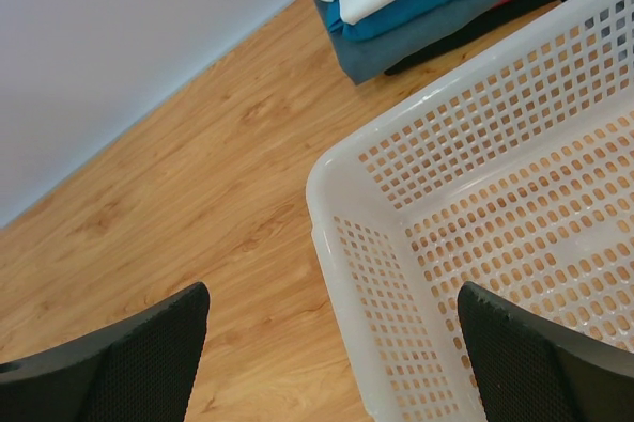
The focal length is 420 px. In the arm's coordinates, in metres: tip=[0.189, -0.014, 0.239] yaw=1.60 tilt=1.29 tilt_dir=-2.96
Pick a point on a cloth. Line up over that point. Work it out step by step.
Cloth: at (511, 13)
Where the gripper would land: (468, 355)
Error right in the picture ≈ 0.086 m
Error up in the picture ≈ 0.330 m
Picture right, in the arm's axes = (cos(yaw), sin(yaw)) = (cos(1.60), sin(1.60)) = (-0.029, 1.000)
Picture up, in the arm's axes = (-sin(yaw), cos(yaw)) = (-1.000, -0.029)
Move = error right * picture right + error up * picture up = 0.086 * (-0.029, 1.000) + 0.330 * (-1.000, -0.029) = (-0.332, 0.076) m
Target = tip + move = (0.189, -0.014) + (-0.332, 0.076) = (-0.143, 0.062) m
Distance to move = sqrt((-0.332)^2 + 0.076^2) = 0.341 m
Already lined up (within 0.02 m)? 0.341 >= 0.02, so no
